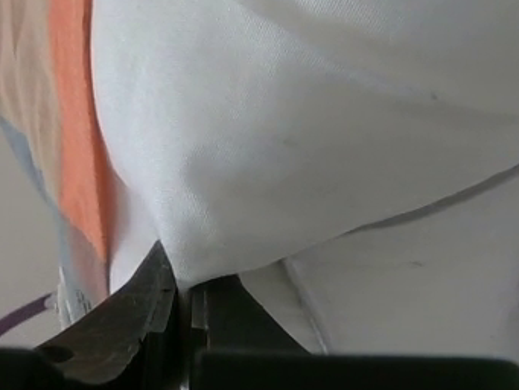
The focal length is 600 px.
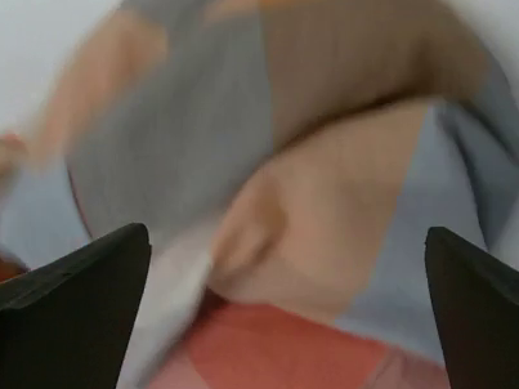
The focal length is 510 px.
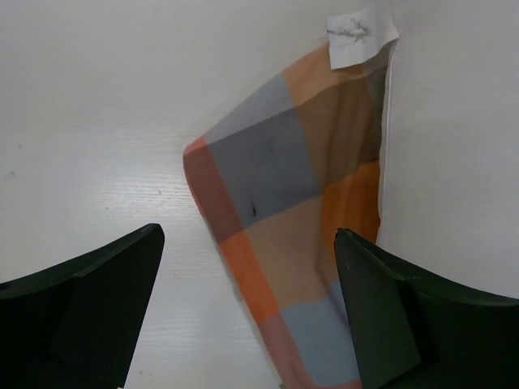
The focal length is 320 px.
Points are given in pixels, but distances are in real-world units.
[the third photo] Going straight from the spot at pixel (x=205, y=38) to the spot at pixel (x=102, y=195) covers twenty-one centimetres.
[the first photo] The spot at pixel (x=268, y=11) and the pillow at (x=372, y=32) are two centimetres apart.
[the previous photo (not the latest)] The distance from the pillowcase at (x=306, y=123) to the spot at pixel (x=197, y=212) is eight centimetres.
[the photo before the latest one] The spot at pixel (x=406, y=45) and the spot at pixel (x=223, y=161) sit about ten centimetres from each other.
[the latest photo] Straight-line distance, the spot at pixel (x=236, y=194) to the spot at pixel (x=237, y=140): six centimetres.
